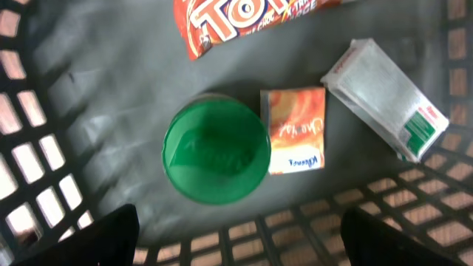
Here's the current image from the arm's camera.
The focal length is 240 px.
> How far in the gripper's pointing direction does the red wrapper near column 214, row 21 lie beyond the fingertips? (in cm) No need to be exact.
14 centimeters
> How far in the gripper's pointing direction does the orange packet near column 293, row 107 lie beyond the fingertips? (in cm) No need to be exact.
13 centimeters
> I need to point straight at the red wrapper near column 214, row 21. How much left/right, how much up/down? (in cm) No need to be exact.
left: 2 centimeters, then up: 7 centimeters
> To point the jaws dead-on at the orange packet near column 293, row 107, how much should they move horizontally and vertically in the end effector's frame? (in cm) No need to be exact.
right: 5 centimeters, then up: 0 centimeters
